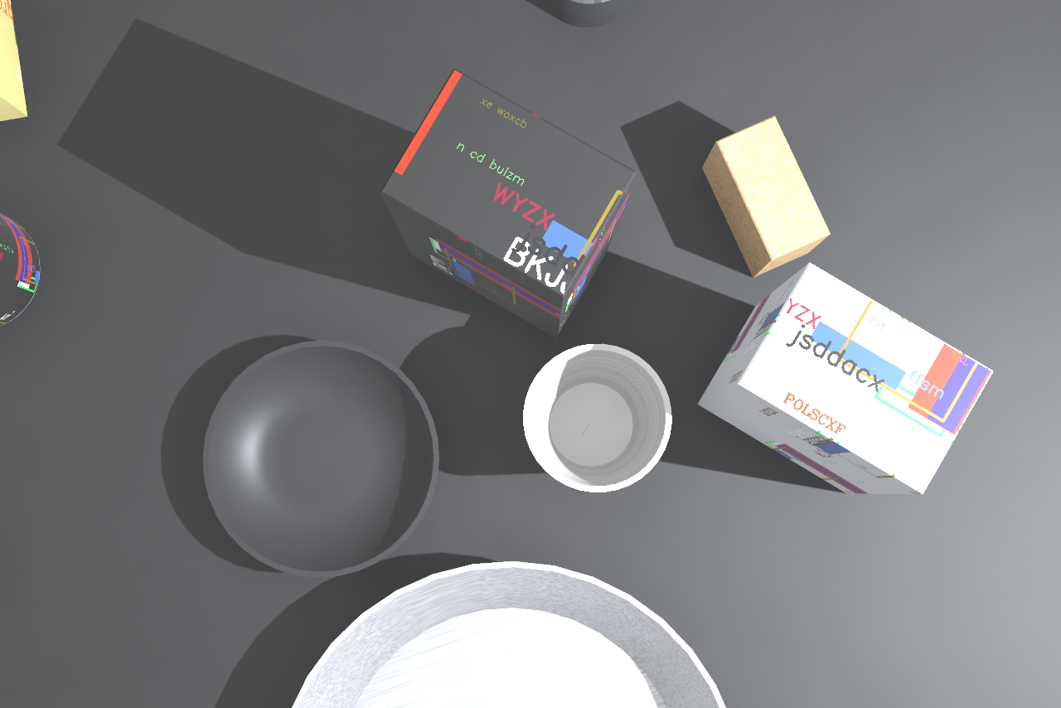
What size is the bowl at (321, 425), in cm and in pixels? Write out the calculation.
Physical span ≈ 12.5 cm
Edges: (321, 341), (321, 576)
Span in pixels = 576 − 341 = 235 px
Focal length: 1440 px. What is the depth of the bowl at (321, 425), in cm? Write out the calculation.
Distance = focal length × physical span ÷ span in pixels = 1440 × 12.5 ÷ 235 = 76.6 cm
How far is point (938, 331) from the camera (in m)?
0.793
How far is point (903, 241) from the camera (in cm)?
79.8
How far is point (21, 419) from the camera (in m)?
0.789
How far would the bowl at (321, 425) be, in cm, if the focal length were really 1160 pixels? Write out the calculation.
Distance = focal length × physical span ÷ span in pixels = 1160 × 12.5 ÷ 235 = 61.7 cm
